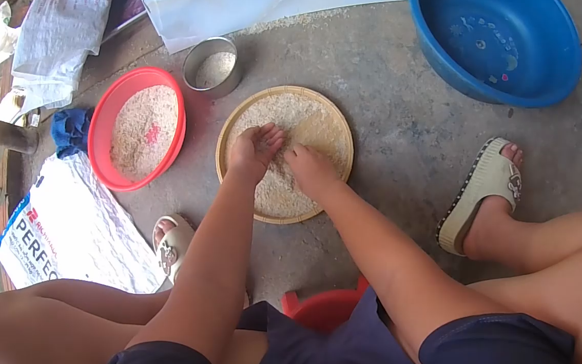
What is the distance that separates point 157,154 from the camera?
655 millimetres

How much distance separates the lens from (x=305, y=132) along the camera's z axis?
0.626 meters

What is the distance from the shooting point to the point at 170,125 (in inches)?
26.06

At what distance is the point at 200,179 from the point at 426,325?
0.537 m

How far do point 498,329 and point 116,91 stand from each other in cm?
80.2

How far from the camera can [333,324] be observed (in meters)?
0.442

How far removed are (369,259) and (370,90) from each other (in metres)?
0.400

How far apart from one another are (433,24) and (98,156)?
31.56 inches

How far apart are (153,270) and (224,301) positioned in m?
0.403

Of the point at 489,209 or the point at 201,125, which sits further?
the point at 201,125

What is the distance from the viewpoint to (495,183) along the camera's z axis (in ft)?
1.559

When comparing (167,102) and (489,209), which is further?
(167,102)

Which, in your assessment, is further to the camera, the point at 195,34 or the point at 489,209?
the point at 195,34

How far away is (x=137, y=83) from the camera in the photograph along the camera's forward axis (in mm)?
653

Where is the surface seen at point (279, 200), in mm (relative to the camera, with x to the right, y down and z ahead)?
(-23, 35, 618)

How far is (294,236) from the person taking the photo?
2.026 feet

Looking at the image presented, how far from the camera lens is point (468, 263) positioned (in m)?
0.538

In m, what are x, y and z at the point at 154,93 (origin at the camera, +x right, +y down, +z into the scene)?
(-0.324, -0.204, 0.667)

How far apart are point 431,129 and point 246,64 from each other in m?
0.421

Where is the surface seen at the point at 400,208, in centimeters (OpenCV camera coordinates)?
(21.2, 5.1, 58.9)

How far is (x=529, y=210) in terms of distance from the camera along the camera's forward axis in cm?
55.4
